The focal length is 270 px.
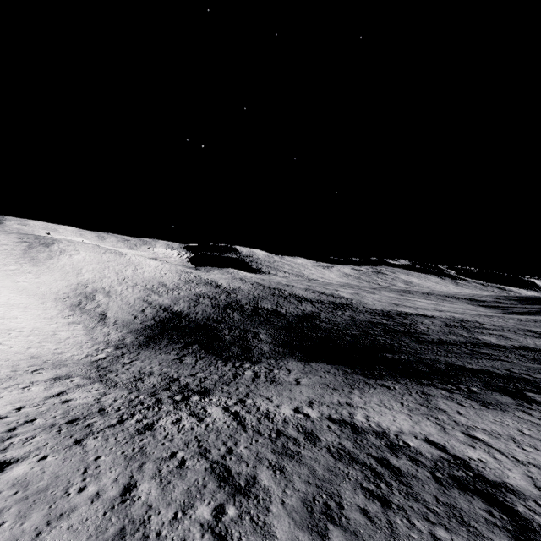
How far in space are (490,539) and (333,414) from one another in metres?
10.6

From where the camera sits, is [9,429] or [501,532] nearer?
[501,532]

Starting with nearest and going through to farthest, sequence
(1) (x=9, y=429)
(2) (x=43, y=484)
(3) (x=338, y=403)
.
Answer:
(2) (x=43, y=484) → (1) (x=9, y=429) → (3) (x=338, y=403)

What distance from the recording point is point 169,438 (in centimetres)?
1438

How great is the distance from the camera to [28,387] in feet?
72.1

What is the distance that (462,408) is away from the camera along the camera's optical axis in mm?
19062

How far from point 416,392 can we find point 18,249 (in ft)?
290

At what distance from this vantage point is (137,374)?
30.0m

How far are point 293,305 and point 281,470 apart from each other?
209 feet

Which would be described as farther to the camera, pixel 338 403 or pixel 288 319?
pixel 288 319

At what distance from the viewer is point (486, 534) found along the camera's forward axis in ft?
27.4

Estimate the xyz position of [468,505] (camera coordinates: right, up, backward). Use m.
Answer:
(7.04, -8.36, -9.61)

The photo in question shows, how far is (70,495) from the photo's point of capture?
9.35 m

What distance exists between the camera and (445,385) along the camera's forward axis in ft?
78.5

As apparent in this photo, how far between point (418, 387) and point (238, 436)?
17.4m

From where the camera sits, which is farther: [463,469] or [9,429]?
[9,429]

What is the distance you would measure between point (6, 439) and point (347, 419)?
18342 millimetres

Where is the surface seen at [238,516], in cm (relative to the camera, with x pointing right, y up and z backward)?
(-103, -801, -883)

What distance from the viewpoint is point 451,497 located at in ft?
33.0

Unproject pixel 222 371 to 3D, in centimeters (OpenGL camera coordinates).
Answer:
(-556, -1176, -3148)

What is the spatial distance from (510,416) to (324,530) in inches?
664

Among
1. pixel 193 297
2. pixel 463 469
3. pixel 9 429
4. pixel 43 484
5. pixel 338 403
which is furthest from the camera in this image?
pixel 193 297

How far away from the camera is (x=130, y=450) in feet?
42.0
